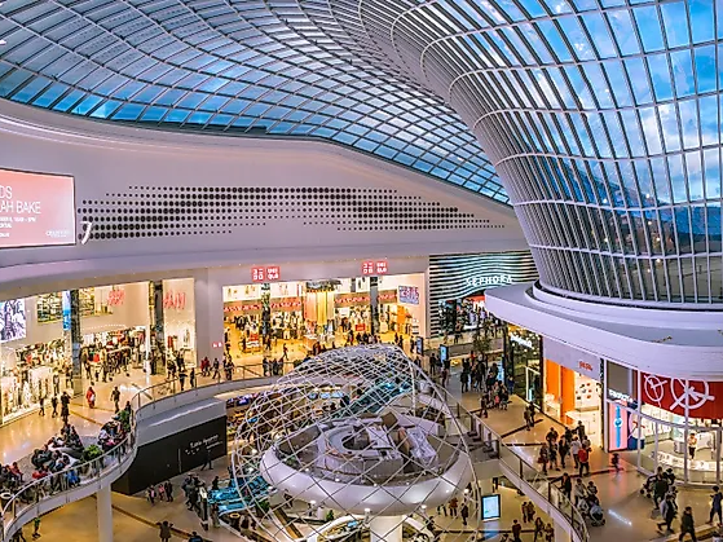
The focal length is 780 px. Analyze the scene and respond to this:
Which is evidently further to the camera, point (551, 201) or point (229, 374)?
point (229, 374)

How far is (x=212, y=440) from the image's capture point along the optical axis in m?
36.0

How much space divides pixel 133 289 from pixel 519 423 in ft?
71.1

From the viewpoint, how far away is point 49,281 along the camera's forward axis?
32.5 m

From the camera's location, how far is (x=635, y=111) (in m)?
25.8

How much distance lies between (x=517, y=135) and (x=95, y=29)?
1624cm

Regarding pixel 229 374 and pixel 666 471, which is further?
pixel 229 374

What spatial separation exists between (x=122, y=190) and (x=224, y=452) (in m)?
13.8

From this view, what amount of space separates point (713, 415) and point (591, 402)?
24.3ft

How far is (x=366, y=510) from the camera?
65.9 feet

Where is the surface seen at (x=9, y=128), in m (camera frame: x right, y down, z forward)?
(-13.90, -5.65, 32.13)

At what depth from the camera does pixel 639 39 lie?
23555 mm

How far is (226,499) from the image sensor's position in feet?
95.9

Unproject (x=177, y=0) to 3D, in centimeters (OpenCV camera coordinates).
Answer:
(-639, -946, 2789)

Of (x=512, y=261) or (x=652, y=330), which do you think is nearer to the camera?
(x=652, y=330)

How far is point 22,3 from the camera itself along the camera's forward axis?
2554cm

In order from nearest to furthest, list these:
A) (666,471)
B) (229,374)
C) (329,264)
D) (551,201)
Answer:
(666,471), (551,201), (229,374), (329,264)

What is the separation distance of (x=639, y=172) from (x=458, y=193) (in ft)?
80.7

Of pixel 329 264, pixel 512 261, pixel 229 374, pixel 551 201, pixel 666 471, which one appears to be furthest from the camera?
pixel 512 261

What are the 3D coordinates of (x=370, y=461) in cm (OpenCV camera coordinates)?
(26, 517, 2126)

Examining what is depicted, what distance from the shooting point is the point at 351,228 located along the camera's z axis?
4768 centimetres

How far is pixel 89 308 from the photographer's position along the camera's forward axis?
39.9m

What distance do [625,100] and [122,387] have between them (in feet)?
83.7
